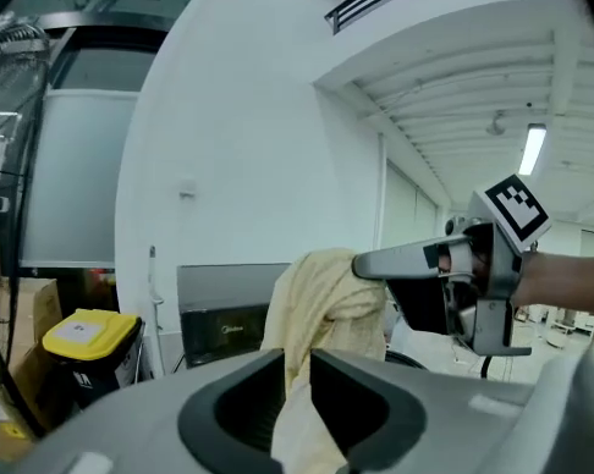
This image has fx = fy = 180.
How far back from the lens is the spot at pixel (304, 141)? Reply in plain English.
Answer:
4.5ft or so.
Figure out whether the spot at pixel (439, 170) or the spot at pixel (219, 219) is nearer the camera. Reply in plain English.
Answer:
The spot at pixel (219, 219) is closer.
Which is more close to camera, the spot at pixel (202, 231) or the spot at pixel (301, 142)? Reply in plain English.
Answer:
That would be the spot at pixel (202, 231).
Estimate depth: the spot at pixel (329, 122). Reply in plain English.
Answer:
Close to 5.0ft.
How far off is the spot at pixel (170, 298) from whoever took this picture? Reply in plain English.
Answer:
About 2.8ft.
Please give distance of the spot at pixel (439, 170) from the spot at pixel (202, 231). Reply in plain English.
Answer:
I get 13.0ft.
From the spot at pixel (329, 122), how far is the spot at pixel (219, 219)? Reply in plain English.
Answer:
4.2ft or so.
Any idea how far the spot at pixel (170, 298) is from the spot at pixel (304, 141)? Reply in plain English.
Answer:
4.6ft
